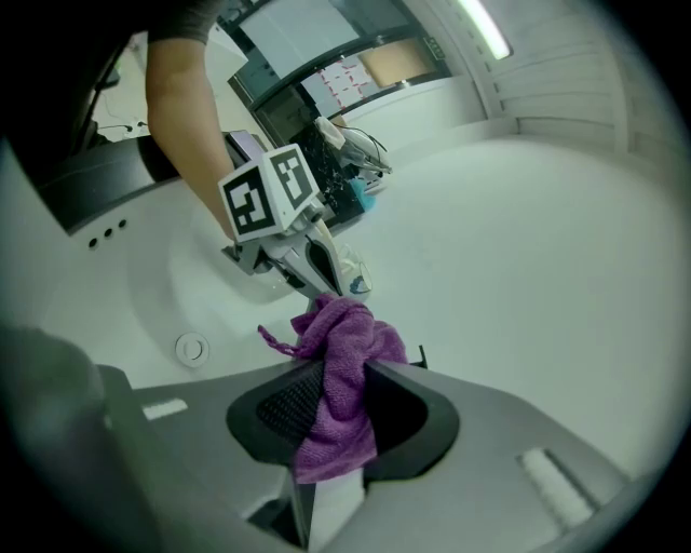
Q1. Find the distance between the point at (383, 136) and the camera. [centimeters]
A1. 159.7 centimeters

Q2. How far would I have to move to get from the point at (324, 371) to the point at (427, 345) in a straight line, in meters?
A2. 0.229 meters

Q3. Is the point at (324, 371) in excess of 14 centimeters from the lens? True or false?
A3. false

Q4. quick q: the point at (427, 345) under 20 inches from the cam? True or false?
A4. true

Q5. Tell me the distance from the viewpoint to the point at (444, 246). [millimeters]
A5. 405 millimeters

